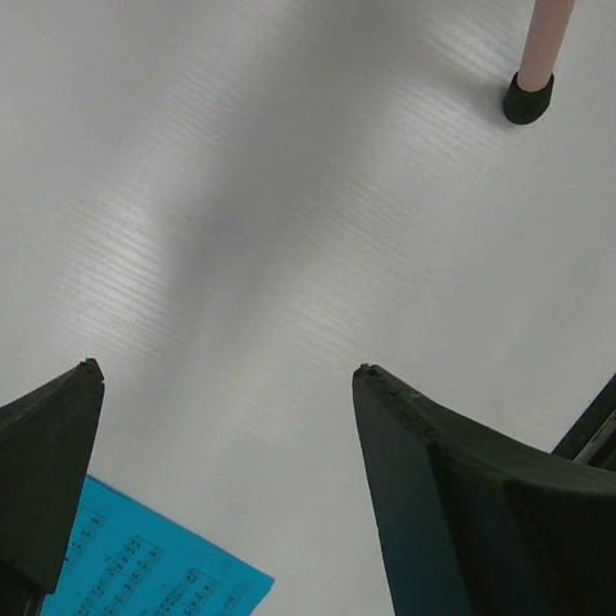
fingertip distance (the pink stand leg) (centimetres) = 19.8
